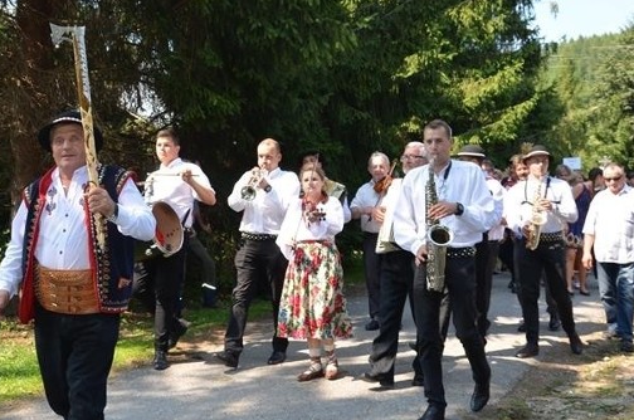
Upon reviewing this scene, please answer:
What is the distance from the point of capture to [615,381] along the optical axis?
25.6ft

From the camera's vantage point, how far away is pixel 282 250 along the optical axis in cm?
753

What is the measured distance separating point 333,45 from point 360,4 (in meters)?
3.66

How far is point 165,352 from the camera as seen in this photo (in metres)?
7.77

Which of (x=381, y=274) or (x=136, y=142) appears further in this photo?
(x=136, y=142)

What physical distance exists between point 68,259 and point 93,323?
1.17 feet

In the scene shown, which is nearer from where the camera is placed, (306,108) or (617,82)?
(306,108)

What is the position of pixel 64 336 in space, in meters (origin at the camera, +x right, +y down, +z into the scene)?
(-1.31, 0.66, 4.44)

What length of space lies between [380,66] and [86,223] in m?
8.20

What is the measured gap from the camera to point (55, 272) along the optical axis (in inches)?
172

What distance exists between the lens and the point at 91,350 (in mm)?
4391

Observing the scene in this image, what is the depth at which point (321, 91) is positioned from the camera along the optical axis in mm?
11931

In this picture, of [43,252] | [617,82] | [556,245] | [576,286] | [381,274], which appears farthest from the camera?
[617,82]

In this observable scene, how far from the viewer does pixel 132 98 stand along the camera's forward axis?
1053 centimetres

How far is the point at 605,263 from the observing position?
939 cm

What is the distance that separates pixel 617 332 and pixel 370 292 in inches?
108

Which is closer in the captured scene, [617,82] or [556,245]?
[556,245]

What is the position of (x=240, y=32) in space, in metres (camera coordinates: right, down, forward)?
(-0.82, -1.91, 9.09)

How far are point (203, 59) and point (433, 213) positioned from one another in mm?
4503

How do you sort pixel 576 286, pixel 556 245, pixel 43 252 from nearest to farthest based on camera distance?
pixel 43 252, pixel 556 245, pixel 576 286

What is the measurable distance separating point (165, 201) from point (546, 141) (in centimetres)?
1977

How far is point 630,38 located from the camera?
47486 millimetres

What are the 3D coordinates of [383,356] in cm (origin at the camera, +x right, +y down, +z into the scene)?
(54, 120, 701)
